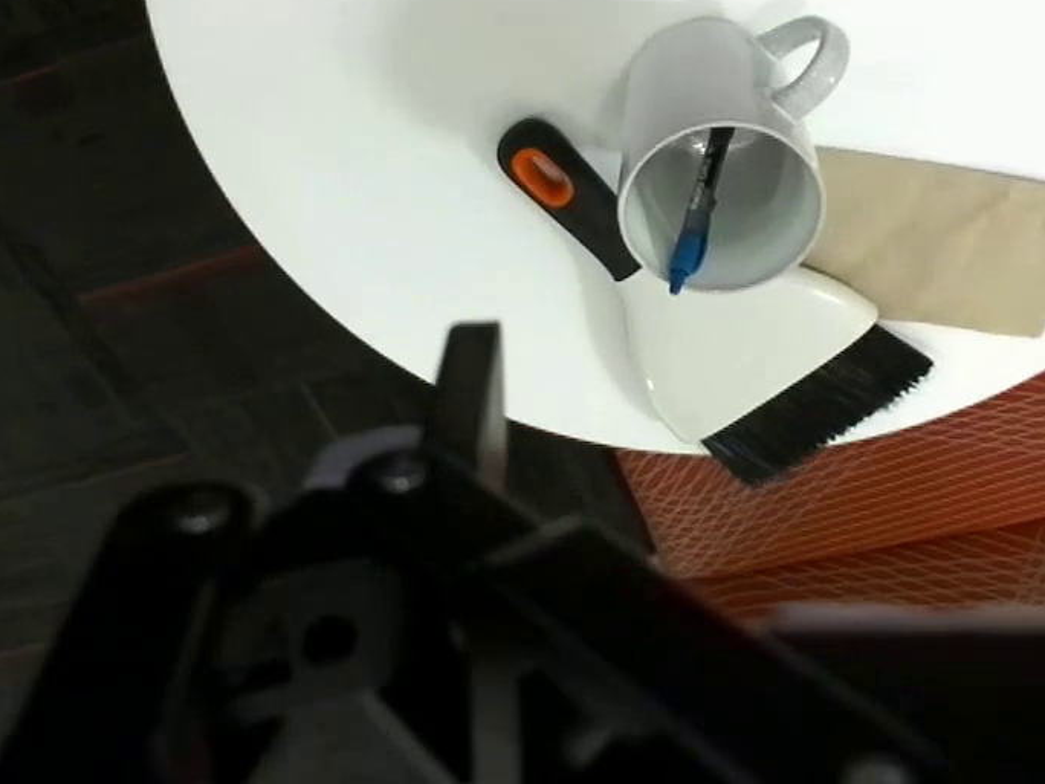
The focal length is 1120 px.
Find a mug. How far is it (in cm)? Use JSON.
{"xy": [708, 86], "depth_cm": 49.3}
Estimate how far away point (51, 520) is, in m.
1.827
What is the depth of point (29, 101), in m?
1.395
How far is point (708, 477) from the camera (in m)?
1.171
